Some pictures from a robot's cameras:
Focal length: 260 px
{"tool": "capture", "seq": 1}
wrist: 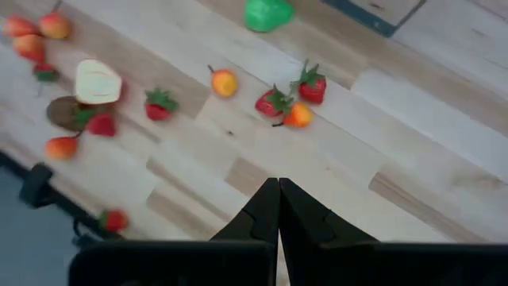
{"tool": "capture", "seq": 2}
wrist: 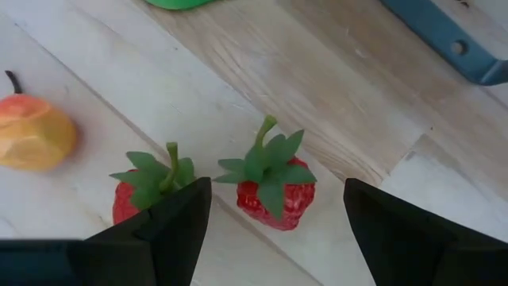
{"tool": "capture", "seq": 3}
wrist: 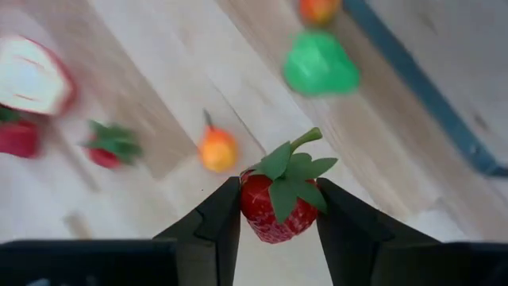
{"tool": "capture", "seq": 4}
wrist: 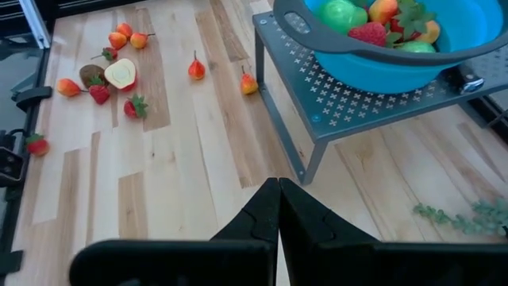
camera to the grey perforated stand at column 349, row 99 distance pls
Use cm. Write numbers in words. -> Twenty-seven centimetres
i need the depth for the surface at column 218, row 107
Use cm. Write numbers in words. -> Forty-five centimetres
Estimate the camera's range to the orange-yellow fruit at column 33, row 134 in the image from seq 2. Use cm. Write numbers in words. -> Ten centimetres
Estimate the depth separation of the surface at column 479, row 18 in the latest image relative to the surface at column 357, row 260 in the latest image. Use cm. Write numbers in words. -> Twenty-one centimetres
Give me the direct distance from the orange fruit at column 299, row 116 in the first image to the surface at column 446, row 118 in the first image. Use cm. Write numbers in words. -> Seventeen centimetres
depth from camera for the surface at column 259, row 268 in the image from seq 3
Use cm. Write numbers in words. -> Twenty-one centimetres
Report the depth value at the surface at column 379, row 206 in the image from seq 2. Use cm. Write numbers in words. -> Eight centimetres
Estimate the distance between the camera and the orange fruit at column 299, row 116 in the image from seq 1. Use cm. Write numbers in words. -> Twenty-nine centimetres
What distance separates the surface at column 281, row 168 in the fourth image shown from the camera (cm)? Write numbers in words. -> Thirty-nine centimetres
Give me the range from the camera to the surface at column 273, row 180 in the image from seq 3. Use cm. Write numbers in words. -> Nine centimetres
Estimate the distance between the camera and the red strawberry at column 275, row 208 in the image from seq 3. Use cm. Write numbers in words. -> Nine centimetres
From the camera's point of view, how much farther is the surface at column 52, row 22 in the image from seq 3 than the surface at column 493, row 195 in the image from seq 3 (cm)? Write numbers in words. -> Three centimetres
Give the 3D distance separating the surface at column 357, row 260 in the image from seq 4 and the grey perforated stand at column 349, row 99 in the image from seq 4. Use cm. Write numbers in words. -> Twenty-six centimetres
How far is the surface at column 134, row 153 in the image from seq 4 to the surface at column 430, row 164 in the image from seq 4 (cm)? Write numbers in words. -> Forty-five centimetres
